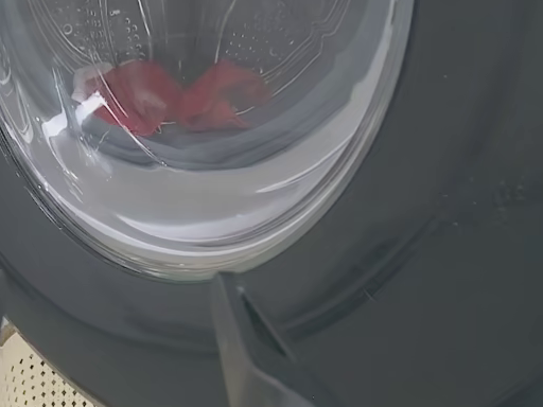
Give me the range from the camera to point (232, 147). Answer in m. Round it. 0.46 m
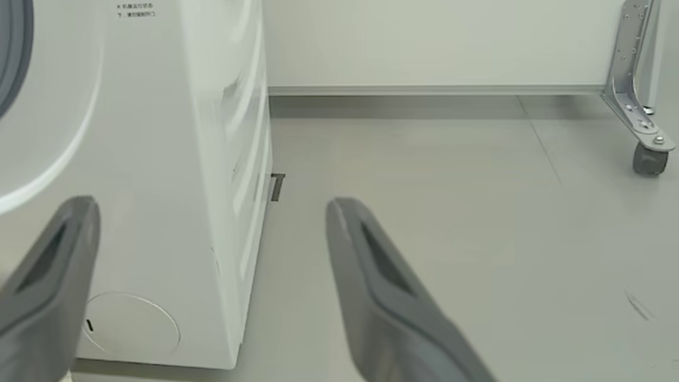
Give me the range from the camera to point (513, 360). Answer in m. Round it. 0.70 m
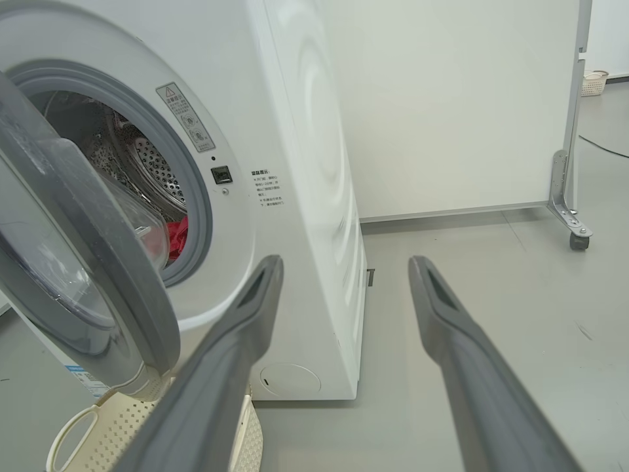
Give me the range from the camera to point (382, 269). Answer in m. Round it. 0.95 m
